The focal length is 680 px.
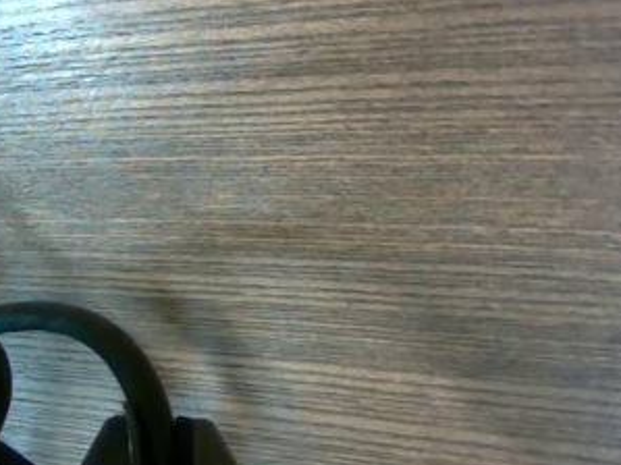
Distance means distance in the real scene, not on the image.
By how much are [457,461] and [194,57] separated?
0.11m

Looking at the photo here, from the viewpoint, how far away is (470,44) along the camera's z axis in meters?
0.14

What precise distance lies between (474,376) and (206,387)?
60mm

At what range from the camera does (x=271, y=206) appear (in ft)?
0.49

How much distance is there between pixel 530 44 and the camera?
13.4 centimetres

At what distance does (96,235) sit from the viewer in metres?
0.16

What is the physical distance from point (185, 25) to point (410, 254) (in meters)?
0.07

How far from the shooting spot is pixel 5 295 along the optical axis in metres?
0.17

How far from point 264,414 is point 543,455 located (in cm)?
6.0

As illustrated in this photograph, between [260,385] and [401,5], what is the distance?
0.09 meters

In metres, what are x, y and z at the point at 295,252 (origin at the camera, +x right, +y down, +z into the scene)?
(-0.004, 0.004, 0.152)

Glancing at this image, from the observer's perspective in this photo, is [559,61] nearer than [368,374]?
Yes

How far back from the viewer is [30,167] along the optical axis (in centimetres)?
15.4

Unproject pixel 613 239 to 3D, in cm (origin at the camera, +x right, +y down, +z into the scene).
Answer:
(5.6, 0.1, 14.2)

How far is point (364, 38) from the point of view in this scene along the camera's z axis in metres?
0.14

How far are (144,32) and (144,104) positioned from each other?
1.6 centimetres

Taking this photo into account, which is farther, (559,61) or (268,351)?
(268,351)

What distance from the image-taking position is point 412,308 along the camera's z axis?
0.15 metres

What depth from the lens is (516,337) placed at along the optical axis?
0.15 meters

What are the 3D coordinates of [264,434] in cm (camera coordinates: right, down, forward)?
(-1.2, 4.9, 16.6)

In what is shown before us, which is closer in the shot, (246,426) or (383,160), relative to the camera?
(383,160)
